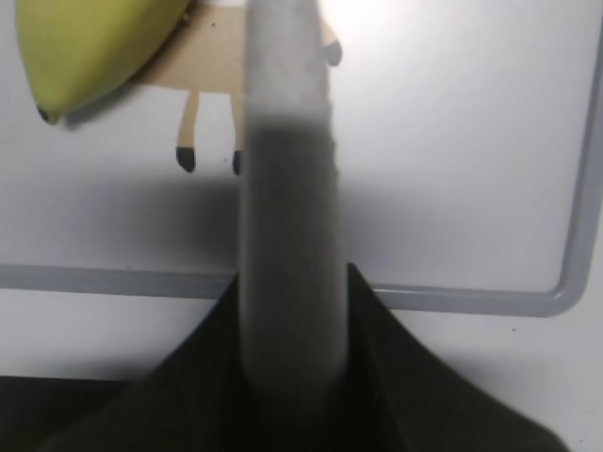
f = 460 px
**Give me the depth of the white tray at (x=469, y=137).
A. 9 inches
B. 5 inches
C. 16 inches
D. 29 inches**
B.

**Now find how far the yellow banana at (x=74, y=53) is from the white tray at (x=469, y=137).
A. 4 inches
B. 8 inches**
A.

